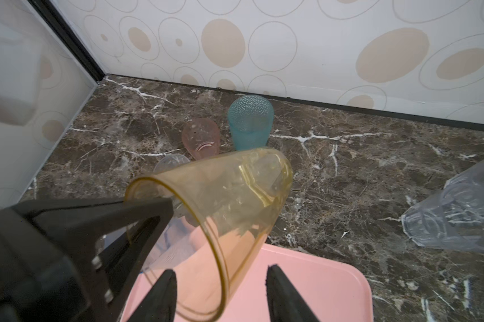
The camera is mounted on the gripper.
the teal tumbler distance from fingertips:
295 millimetres
